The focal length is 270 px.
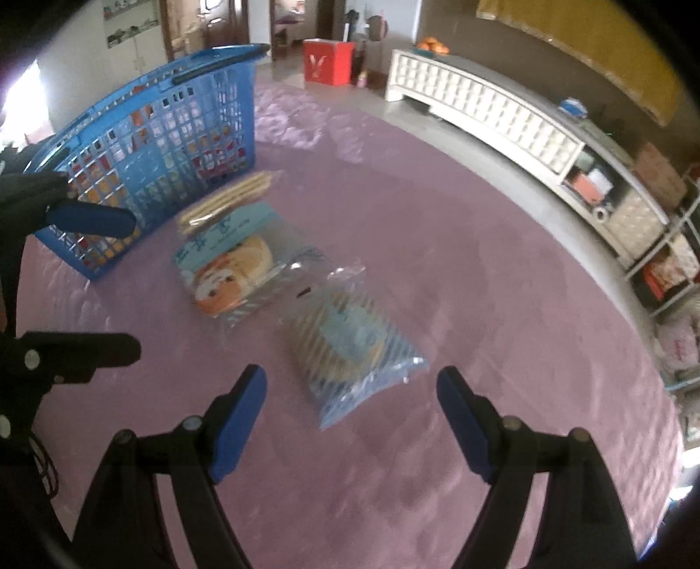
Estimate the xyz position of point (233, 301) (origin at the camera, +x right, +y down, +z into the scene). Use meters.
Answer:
(-0.062, 0.002, 0.131)

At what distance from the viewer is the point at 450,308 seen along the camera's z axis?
175 mm

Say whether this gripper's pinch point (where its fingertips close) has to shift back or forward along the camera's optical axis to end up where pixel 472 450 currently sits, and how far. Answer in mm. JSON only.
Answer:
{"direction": "back", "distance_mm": 59}

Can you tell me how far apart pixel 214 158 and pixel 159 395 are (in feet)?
0.620

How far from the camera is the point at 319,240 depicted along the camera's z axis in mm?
195

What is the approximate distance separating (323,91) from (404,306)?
1.839 meters

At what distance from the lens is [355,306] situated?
0.150 metres

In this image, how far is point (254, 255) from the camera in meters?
0.146

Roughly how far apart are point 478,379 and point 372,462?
83 millimetres

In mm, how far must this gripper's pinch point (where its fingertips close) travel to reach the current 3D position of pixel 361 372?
4

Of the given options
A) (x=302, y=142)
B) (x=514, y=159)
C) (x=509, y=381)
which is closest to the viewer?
(x=509, y=381)

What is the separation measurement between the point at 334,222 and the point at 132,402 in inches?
7.98

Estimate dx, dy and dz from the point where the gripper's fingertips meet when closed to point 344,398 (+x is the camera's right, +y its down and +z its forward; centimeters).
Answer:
(-0.5, 1.5, 0.0)

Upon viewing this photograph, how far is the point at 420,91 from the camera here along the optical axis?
114.8cm

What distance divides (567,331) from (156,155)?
352 mm

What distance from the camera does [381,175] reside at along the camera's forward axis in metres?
0.239

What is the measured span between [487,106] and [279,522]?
1537mm

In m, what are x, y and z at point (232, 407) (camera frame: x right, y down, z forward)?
(-0.039, 0.036, 0.076)

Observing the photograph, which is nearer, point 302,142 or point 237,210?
point 237,210

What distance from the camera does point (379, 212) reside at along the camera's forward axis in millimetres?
214

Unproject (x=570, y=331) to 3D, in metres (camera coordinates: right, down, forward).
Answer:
(0.187, 0.029, 0.171)

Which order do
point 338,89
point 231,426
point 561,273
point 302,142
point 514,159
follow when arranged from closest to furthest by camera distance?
point 231,426
point 561,273
point 302,142
point 514,159
point 338,89

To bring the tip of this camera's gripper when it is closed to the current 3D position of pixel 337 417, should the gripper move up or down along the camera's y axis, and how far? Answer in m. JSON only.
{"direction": "down", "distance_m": 0.028}

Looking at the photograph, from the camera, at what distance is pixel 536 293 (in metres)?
0.186

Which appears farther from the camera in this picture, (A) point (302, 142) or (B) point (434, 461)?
(A) point (302, 142)

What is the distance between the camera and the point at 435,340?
0.536ft
